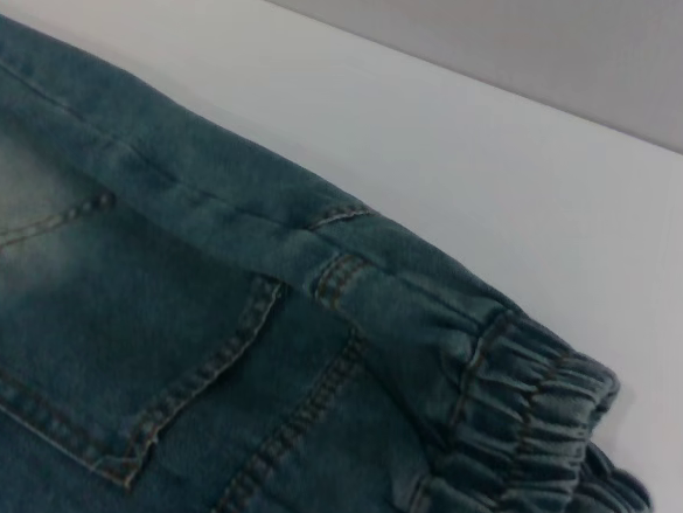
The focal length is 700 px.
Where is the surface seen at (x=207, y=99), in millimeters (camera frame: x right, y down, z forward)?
(-74, -86, 391)

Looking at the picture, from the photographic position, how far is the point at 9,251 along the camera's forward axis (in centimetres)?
33.8

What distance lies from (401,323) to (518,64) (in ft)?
0.52

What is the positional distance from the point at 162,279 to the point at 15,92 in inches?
6.22

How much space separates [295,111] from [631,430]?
0.23m

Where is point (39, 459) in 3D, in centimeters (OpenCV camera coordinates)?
(-11.8, 7.9, 28.1)

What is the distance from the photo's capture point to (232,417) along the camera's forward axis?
0.28m

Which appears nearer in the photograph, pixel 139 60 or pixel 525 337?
pixel 525 337

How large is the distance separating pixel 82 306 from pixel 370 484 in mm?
151

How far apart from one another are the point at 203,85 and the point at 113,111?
0.166 feet

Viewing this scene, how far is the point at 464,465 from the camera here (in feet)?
0.86

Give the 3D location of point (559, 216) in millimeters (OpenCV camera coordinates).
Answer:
(102, -19, 331)

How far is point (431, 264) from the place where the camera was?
30.0 centimetres

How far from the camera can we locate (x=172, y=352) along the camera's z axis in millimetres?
301

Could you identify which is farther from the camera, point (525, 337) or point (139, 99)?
point (139, 99)

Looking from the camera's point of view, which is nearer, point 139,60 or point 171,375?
point 171,375

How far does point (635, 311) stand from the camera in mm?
303

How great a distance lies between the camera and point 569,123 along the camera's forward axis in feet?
1.19

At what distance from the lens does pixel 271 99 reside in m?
0.39

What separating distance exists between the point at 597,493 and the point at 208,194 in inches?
8.51

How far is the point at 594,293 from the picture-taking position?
30.9 cm
